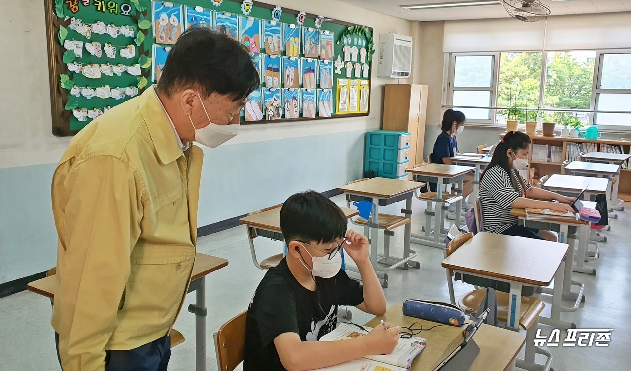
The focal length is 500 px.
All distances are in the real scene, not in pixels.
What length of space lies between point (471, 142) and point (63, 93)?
6.70m

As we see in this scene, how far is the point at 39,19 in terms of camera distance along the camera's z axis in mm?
3416

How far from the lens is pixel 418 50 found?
8.82 m

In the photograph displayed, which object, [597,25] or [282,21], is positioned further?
[597,25]

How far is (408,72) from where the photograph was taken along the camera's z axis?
27.1 feet

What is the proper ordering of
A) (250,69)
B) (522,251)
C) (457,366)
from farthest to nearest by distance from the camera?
1. (522,251)
2. (457,366)
3. (250,69)

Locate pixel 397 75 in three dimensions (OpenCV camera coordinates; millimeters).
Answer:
(1314, -1778, 8023)

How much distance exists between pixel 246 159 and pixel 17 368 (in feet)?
10.5

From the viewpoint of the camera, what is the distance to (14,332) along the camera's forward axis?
2879 mm

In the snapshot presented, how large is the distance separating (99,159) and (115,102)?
3.25 meters

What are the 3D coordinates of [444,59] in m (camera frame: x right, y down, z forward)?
(2.25, -2.19, 8.68)

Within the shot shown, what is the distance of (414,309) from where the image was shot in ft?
5.26

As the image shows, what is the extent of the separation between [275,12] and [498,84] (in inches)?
176

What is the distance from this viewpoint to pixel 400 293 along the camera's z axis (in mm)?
3619

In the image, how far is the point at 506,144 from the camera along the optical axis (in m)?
3.50

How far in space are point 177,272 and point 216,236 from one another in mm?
3908

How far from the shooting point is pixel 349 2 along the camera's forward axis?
6.81 m

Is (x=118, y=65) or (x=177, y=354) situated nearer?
(x=177, y=354)

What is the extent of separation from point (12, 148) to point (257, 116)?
2499 mm

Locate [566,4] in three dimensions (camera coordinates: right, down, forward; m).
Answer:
(3.32, -2.39, 6.59)

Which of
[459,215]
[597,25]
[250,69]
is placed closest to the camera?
[250,69]

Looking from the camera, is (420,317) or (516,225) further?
(516,225)

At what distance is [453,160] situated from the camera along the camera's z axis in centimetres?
574
